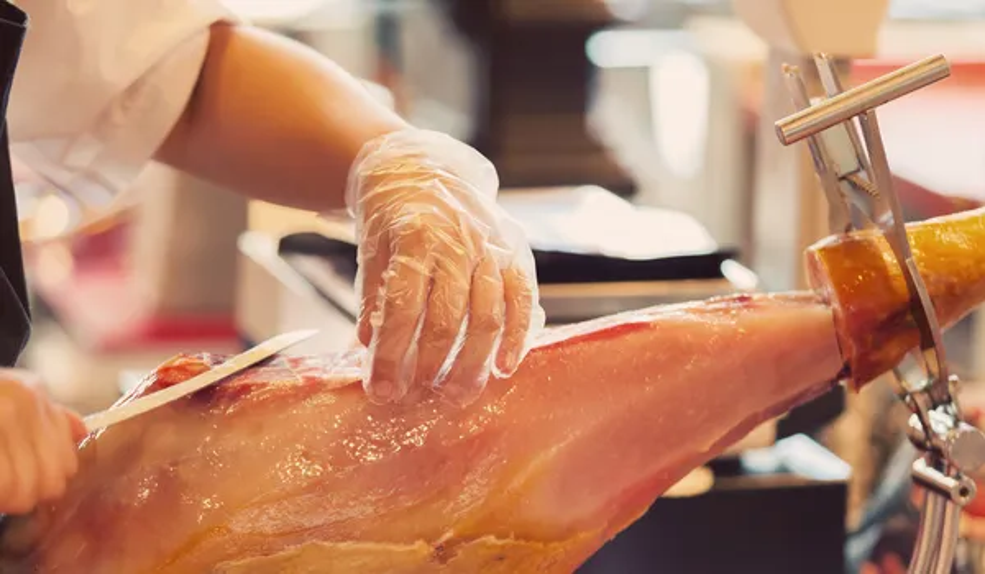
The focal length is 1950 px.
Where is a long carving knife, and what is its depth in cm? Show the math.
Location: (196, 381)
Edges: (86, 428), (314, 330)
Span in the image = sqrt((314 - 86)^2 + (428 - 330)^2) = 248 px
True span: about 15.4 cm
Distance = focal length * true span / span in the image = 1950 * 15.4 / 248 = 121.1 cm
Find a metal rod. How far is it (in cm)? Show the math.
Location: (862, 99)
Edges: (777, 135), (948, 63)
Span in the image = sqrt((948 - 777)^2 + (135 - 63)^2) = 186 px
True span: about 11.0 cm
Distance = focal length * true span / span in the image = 1950 * 11.0 / 186 = 115.3 cm
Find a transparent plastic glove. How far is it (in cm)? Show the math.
Location: (439, 268)
Edges: (412, 130), (462, 402)
Span in the image = sqrt((462 - 412)^2 + (402 - 130)^2) = 277 px
True span: about 17.8 cm
Distance = focal length * true span / span in the image = 1950 * 17.8 / 277 = 125.3 cm
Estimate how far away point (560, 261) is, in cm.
178.7
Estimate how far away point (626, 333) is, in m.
1.308
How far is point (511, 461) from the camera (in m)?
1.255
